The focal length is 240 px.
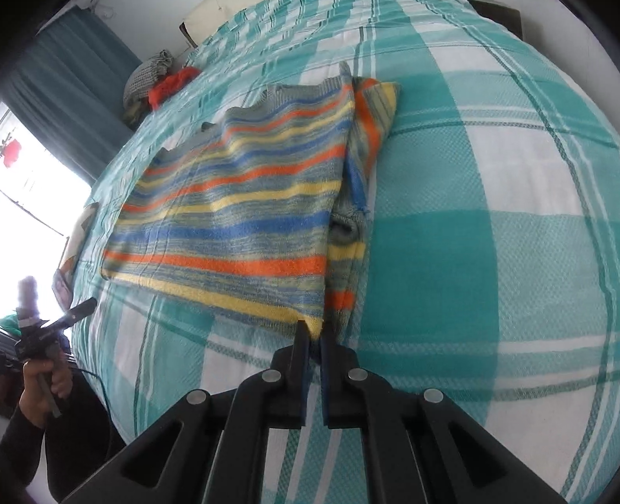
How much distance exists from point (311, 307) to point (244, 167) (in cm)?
14.5

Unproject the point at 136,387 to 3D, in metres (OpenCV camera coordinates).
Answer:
(-0.187, 0.141, 0.177)

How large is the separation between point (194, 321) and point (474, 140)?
0.26 meters

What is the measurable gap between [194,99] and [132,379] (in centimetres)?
71.6

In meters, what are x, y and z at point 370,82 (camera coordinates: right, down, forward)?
(0.057, -0.165, 0.186)

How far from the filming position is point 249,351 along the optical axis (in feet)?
0.48

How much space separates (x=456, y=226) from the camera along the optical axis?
0.12 metres

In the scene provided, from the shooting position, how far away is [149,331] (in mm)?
197

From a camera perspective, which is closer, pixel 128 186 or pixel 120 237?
pixel 120 237

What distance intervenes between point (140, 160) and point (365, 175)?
2.089ft

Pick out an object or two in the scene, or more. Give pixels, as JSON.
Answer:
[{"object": "teal curtain", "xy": [62, 86]}]

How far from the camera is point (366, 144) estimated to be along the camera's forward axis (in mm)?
157

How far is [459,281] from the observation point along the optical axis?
0.11 m

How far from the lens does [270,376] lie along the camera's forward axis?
0.244ft

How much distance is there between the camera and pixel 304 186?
0.524ft

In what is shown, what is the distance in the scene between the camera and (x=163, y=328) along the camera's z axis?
19.0cm

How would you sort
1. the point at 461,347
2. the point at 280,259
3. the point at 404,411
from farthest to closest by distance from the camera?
the point at 280,259 → the point at 461,347 → the point at 404,411

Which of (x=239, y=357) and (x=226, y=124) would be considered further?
(x=226, y=124)
